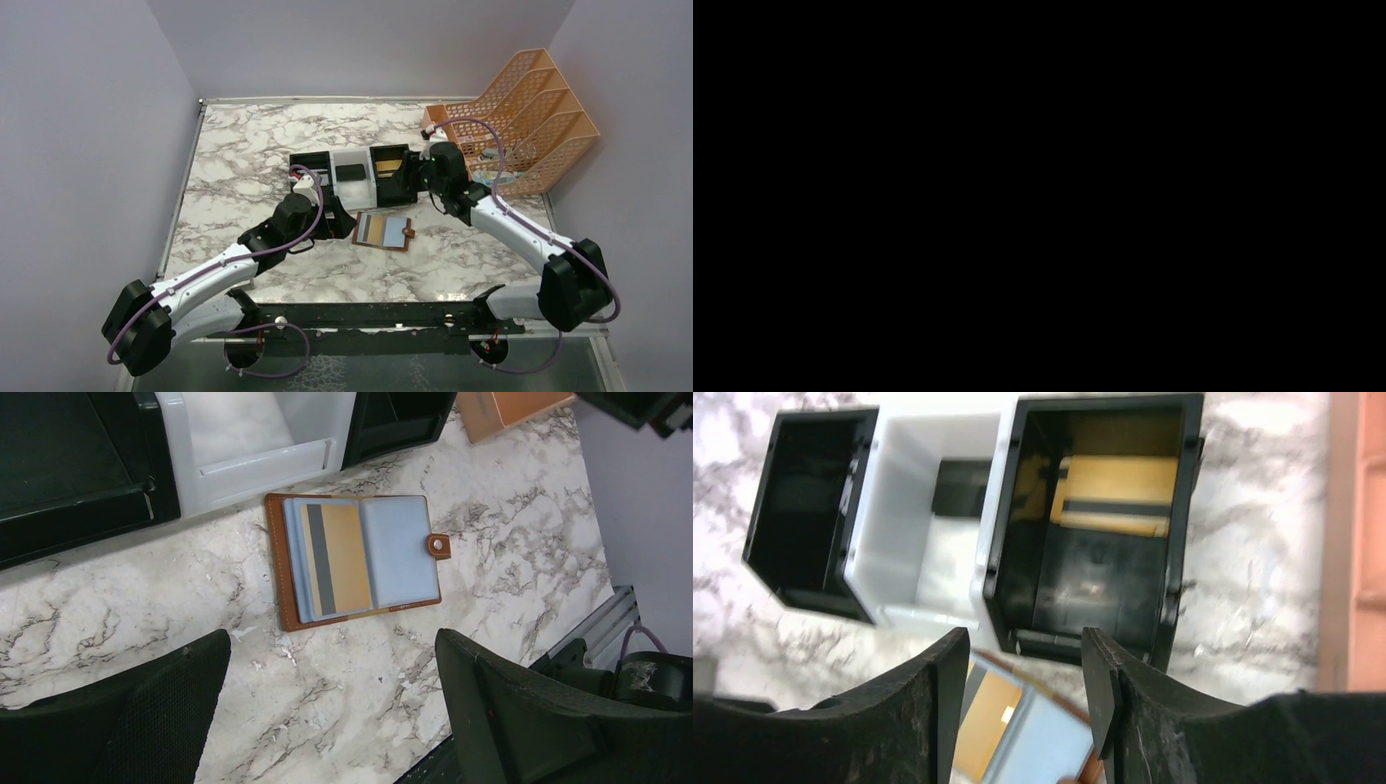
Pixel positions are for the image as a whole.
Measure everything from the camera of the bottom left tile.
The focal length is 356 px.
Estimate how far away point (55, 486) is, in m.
0.194
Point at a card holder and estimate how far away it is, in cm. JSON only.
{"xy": [400, 551], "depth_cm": 31.5}
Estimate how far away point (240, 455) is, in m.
0.255
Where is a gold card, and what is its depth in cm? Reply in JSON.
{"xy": [336, 559], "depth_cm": 28.1}
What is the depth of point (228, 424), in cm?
25.2
